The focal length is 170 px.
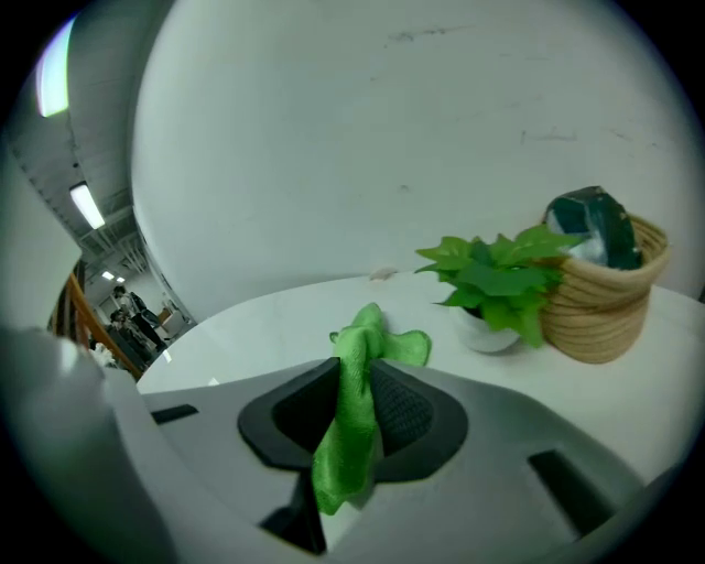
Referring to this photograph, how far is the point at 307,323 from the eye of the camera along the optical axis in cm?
24.2

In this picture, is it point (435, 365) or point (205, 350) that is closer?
point (435, 365)

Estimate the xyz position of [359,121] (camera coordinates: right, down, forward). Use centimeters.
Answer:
(0.9, -20.2, 17.0)

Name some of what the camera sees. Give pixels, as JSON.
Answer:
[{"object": "cloth", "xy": [355, 410]}]

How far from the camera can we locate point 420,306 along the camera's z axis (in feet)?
0.645

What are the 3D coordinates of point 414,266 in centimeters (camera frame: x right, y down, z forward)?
(9.9, -1.6, 25.6)

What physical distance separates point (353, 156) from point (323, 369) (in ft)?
0.811

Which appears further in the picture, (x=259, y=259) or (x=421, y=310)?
(x=259, y=259)

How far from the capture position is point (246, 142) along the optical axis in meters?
0.237

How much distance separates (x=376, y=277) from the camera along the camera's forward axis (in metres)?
0.287

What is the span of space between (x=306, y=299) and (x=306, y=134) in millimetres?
279

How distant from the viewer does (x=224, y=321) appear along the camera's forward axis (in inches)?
13.81

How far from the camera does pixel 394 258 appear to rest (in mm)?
262

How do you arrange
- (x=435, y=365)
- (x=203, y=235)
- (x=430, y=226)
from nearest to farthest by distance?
(x=435, y=365) < (x=430, y=226) < (x=203, y=235)

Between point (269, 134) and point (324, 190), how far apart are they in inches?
5.87

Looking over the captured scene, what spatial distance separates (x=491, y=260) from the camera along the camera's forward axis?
0.106 m

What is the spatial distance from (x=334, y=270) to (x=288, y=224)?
0.130 m

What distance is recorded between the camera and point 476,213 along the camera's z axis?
0.588 feet
